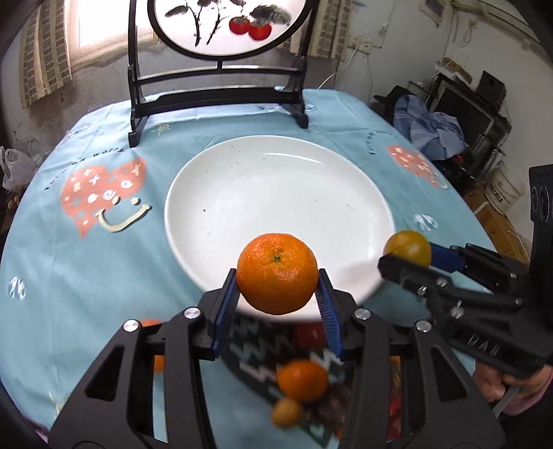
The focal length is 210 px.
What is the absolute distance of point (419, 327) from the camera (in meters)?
0.06

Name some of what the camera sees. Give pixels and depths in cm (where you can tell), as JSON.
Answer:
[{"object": "empty white plate", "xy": [242, 193], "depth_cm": 25.9}, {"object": "orange mandarin", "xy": [277, 274], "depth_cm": 9.8}, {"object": "round painted panel", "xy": [224, 26]}, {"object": "blue patterned tablecloth", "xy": [86, 242]}]

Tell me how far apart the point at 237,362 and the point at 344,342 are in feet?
0.40

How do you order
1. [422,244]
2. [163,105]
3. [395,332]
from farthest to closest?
[163,105]
[422,244]
[395,332]

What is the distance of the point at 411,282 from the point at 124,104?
2.251 ft

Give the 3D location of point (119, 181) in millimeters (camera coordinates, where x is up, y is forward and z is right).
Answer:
(54, 241, -227)

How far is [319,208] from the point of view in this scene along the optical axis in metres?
0.26

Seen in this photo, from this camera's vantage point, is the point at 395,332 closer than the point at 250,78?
Yes

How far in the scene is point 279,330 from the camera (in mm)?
171

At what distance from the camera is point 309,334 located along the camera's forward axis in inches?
5.97

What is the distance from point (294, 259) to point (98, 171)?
330mm

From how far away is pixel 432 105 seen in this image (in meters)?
1.05

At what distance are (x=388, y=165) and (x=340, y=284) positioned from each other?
0.27 meters

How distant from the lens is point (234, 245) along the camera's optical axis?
21.1 centimetres

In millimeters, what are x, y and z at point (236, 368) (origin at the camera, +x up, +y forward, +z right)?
(-124, 142, -33)

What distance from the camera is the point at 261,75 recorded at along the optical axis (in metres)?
0.88

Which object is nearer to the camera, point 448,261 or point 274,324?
point 448,261

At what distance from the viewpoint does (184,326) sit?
0.07 meters
